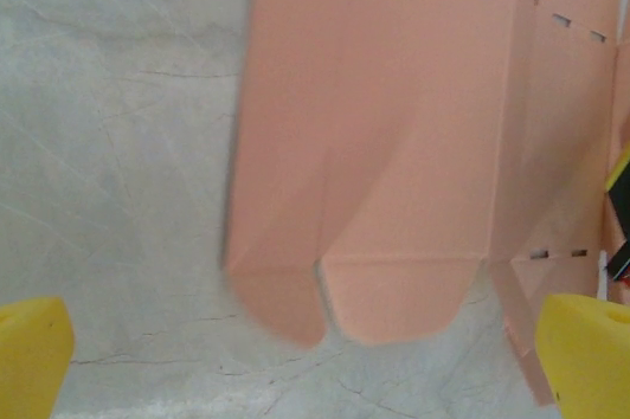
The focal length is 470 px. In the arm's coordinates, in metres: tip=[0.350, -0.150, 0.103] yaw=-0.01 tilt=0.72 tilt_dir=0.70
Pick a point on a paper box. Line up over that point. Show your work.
Paper box: pixel (441, 110)
Going straight down, the gripper lands at: (167, 244)
Offset right in the image ≈ 0.137 m
Offset up in the image ≈ 0.050 m
Image right, in the arm's axes = (cos(yaw), sin(yaw)) = (cos(-0.01), sin(-0.01)) = (1.000, -0.010)
Image up, in the arm's axes = (-sin(yaw), cos(yaw)) = (0.010, 1.000)
Move = offset right × image right + offset up × image up = 0.137 × (1.000, -0.010) + 0.050 × (0.010, 1.000) = (0.138, 0.049) m
Target = tip + move = (0.350, -0.150) + (0.138, 0.049) = (0.488, -0.101) m
Length of the move = √(0.138² + 0.049²) = 0.146 m
Lined up before the move (within 0.02 m)? 0.146 ≥ 0.02, so no
